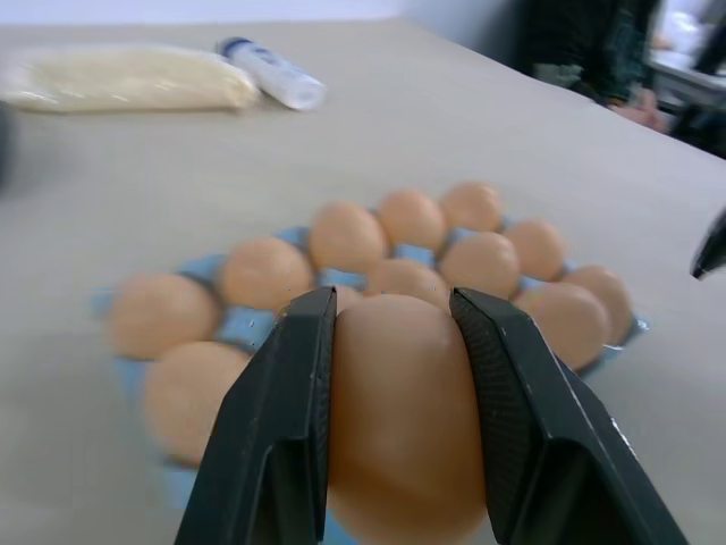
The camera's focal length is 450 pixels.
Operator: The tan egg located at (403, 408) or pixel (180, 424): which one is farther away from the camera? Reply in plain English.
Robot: Between the tan egg located at (403, 408) and pixel (180, 424), the object deeper in the scene is pixel (180, 424).
